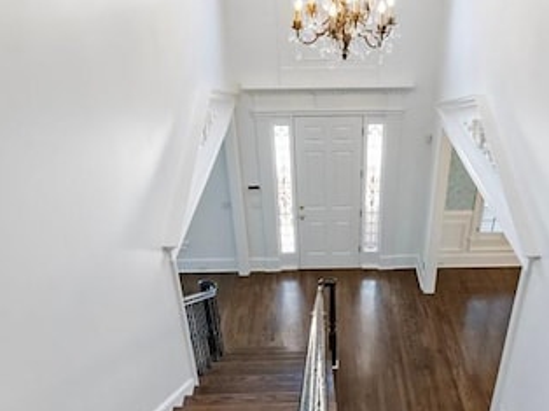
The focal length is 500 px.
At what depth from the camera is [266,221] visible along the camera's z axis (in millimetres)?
6138

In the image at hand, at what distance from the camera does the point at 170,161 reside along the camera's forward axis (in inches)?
128

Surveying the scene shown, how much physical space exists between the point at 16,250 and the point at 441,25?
176 inches

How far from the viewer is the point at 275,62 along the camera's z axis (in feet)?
17.3

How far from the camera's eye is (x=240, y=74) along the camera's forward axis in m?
5.35

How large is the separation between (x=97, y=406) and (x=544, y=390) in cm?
219

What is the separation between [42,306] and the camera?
182 cm

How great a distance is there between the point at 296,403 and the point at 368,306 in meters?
2.38

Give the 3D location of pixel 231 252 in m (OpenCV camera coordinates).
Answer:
(-0.50, 0.58, 6.38)

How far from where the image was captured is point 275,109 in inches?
217

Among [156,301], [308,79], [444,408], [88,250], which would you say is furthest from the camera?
[308,79]

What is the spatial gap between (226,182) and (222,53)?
157 centimetres

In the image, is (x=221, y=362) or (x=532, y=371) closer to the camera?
(x=532, y=371)

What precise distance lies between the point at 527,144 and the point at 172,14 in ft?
7.79

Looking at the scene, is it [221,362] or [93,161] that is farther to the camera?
[221,362]

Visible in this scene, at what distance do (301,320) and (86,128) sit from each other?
3941mm

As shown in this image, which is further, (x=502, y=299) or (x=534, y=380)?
(x=502, y=299)

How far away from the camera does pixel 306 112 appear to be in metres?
5.49

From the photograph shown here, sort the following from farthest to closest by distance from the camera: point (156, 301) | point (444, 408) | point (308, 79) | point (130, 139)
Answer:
point (308, 79) > point (444, 408) > point (156, 301) > point (130, 139)

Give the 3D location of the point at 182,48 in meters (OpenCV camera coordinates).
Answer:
(-0.62, -1.11, 3.55)

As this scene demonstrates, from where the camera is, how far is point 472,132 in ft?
12.2

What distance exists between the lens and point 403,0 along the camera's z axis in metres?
4.85

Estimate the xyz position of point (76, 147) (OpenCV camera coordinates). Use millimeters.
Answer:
(-748, -226, 2014)
